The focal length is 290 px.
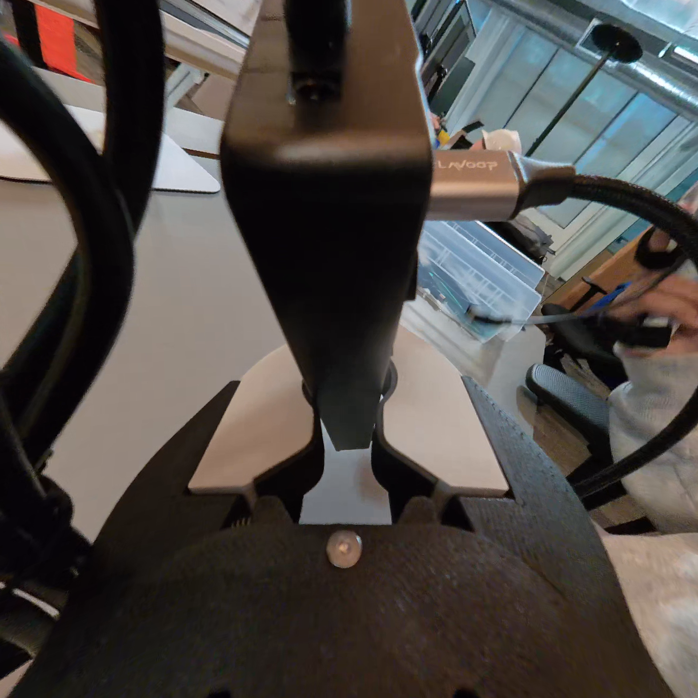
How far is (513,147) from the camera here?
1.450m

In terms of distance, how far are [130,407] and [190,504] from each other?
13.9 centimetres

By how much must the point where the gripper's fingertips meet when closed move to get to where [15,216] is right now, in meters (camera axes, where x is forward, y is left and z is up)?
(0.070, 0.243, 0.088)

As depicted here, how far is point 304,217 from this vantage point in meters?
0.039

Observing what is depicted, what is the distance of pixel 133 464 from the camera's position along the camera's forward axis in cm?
14.9

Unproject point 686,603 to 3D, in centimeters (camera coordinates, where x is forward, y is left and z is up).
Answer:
(19.9, -22.9, -17.3)

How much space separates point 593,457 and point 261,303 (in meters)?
0.492

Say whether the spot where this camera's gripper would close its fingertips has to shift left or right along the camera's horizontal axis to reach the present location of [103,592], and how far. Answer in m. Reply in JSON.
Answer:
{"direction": "left", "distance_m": 0.039}

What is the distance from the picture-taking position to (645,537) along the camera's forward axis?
230 millimetres

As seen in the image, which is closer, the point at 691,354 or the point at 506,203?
the point at 506,203

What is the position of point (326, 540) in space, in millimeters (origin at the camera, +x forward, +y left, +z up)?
(51, 4, -33)

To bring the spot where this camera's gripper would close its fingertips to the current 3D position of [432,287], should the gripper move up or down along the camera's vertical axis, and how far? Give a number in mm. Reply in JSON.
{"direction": "up", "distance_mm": 88}

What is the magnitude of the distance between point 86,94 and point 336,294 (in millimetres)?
588

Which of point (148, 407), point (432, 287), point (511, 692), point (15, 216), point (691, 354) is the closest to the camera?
point (511, 692)

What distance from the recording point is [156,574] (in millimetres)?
47

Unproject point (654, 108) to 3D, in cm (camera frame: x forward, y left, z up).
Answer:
(467.4, -487.1, 383.2)

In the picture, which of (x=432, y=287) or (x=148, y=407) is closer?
(x=148, y=407)

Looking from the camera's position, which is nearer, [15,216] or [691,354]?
[15,216]

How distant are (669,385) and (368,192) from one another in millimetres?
412

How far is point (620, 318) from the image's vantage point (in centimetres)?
26.9

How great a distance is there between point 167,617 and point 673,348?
16.13 inches

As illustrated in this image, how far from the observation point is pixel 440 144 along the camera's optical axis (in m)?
4.157

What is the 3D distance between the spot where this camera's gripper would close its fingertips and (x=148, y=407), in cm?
12.6

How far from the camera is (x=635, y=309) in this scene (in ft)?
0.855

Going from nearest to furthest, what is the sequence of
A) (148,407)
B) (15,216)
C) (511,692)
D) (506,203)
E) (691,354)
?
(511,692), (506,203), (148,407), (15,216), (691,354)

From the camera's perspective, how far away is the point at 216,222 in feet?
1.089

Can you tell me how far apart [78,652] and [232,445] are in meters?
0.038
